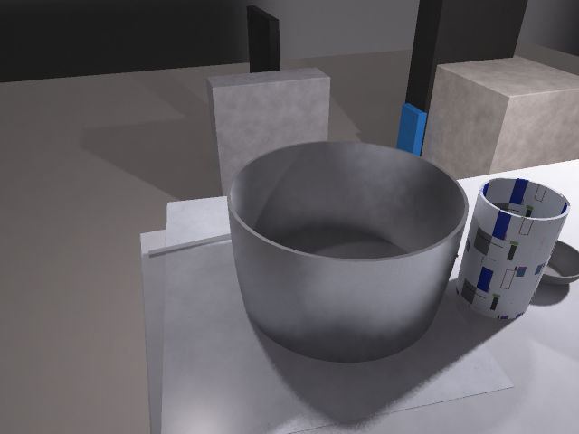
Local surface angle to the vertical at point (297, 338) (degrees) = 5°
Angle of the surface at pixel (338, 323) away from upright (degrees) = 3°
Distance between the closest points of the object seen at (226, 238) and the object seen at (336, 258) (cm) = 4 cm
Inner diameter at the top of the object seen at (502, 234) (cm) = 8 cm
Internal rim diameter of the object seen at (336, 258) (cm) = 25 cm
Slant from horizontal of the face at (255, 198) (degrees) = 88°
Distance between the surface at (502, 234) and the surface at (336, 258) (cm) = 20 cm
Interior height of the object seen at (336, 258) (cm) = 14 cm
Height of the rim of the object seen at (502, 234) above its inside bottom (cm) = 14 cm
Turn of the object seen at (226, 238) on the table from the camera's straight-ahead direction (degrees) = 69°
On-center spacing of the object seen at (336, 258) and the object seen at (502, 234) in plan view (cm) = 19 cm
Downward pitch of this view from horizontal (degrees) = 33°
